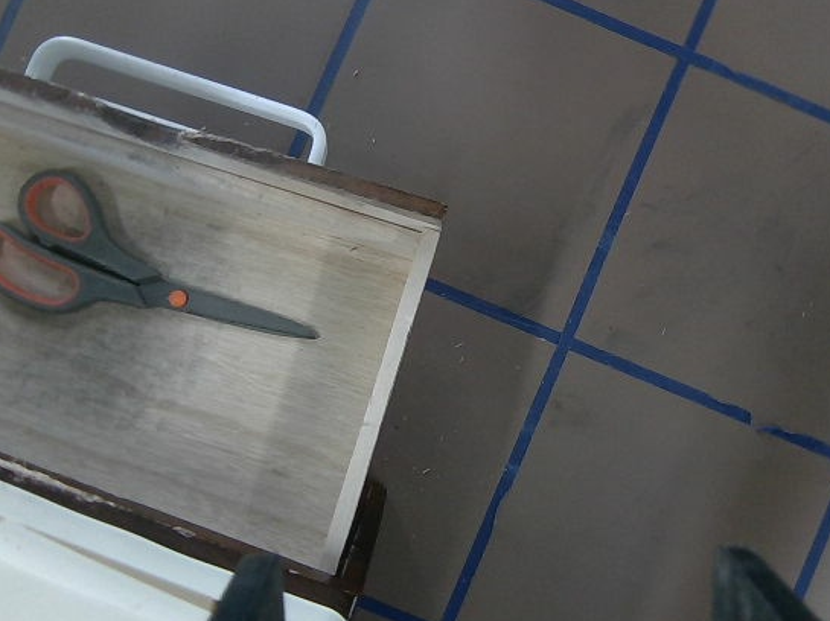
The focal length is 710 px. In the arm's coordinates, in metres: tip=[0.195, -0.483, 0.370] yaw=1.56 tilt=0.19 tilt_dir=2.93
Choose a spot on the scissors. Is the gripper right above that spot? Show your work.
Scissors: at (73, 268)
Where the gripper would land: (444, 428)
Offset right in the image ≈ -0.211 m
Offset up in the image ≈ 0.107 m
Image right, in the arm's axes = (cos(yaw), sin(yaw)) = (cos(1.56), sin(1.56)) = (0.011, 1.000)
Image up, in the arm's axes = (-sin(yaw), cos(yaw)) = (-1.000, 0.011)
Move = offset right · image right + offset up · image up = -0.211 · (0.011, 1.000) + 0.107 · (-1.000, 0.011) = (-0.109, -0.210) m
Target = tip + move = (0.195, -0.483) + (-0.109, -0.210) = (0.086, -0.693) m
Length of the move = √((-0.109)² + (-0.210)²) = 0.237 m
Lined up (within 0.02 m)? 0.237 ≥ 0.02, so no
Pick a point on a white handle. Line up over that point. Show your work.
White handle: at (57, 50)
Where the gripper would land: (444, 428)
Offset right in the image ≈ -0.210 m
Offset up in the image ≈ 0.223 m
Image right, in the arm's axes = (cos(yaw), sin(yaw)) = (cos(1.56), sin(1.56)) = (0.011, 1.000)
Image up, in the arm's axes = (-sin(yaw), cos(yaw)) = (-1.000, 0.011)
Move = offset right · image right + offset up · image up = -0.210 · (0.011, 1.000) + 0.223 · (-1.000, 0.011) = (-0.225, -0.208) m
Target = tip + move = (0.195, -0.483) + (-0.225, -0.208) = (-0.030, -0.691) m
Length of the move = √((-0.225)² + (-0.208)²) = 0.306 m
Lined up before moving (within 0.02 m)? 0.306 ≥ 0.02, so no
